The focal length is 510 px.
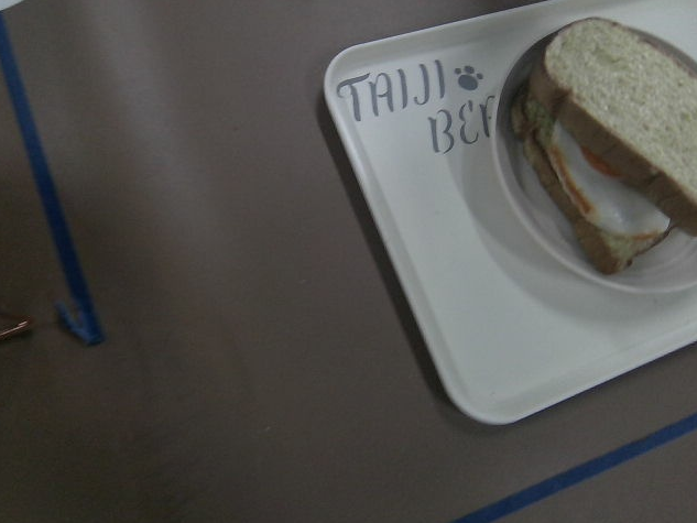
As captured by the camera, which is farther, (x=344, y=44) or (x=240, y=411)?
(x=344, y=44)

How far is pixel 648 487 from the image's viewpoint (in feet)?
1.093

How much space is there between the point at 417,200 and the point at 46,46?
258 millimetres

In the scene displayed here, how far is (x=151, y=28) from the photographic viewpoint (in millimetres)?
339

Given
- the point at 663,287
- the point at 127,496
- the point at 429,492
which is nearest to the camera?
the point at 127,496

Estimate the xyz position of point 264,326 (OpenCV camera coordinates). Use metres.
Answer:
(-0.051, 0.040, 0.313)

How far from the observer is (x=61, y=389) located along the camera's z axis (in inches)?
11.34

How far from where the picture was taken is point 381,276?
331 millimetres

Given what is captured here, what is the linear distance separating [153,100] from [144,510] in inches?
9.71

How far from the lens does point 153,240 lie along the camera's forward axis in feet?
1.024

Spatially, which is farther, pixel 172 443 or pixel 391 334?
pixel 391 334

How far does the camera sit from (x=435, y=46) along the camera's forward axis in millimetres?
369

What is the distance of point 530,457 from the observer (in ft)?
1.063

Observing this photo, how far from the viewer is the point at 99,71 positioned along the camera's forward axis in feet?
1.075

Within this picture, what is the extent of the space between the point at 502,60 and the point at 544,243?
14.0 centimetres

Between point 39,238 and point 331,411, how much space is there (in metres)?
0.202

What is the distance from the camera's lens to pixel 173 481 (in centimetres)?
28.8

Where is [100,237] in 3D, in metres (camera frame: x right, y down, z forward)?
(-0.149, -0.015, 0.308)

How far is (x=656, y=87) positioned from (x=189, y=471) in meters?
0.365

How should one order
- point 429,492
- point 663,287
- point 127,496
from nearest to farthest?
point 127,496 < point 429,492 < point 663,287

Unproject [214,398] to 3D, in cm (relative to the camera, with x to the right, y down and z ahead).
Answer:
(-7.9, 8.0, 30.1)

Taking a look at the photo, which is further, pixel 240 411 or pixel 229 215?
pixel 229 215

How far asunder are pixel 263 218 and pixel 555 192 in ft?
0.640
